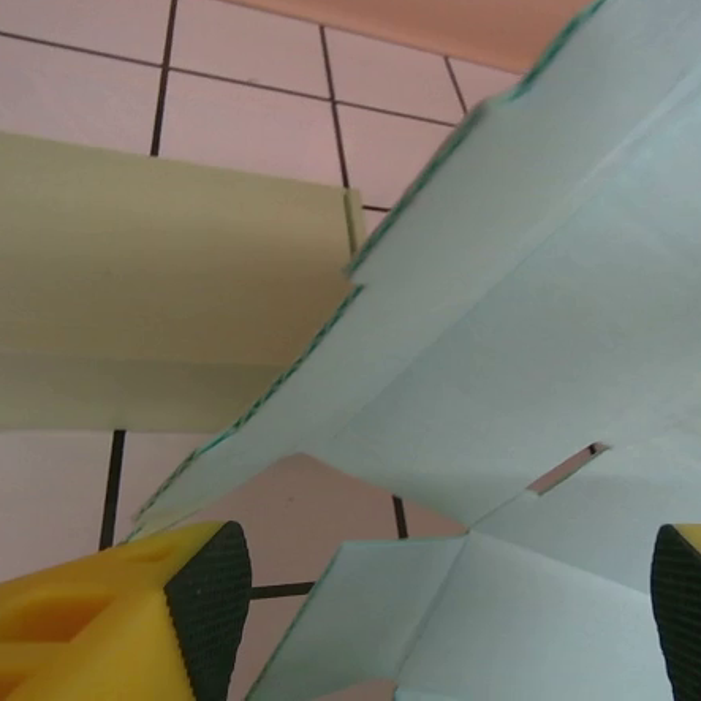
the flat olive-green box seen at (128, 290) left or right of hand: Left
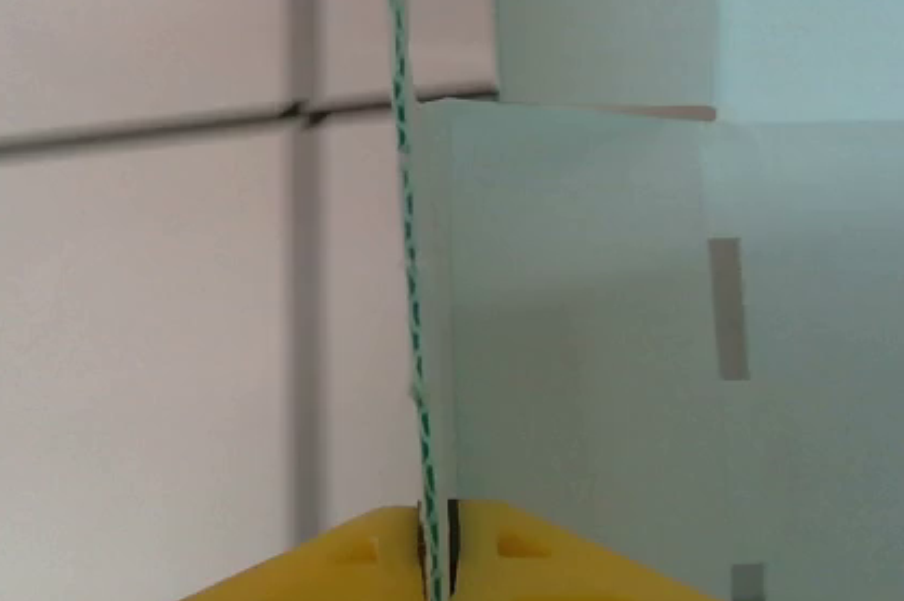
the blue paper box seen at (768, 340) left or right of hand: Right
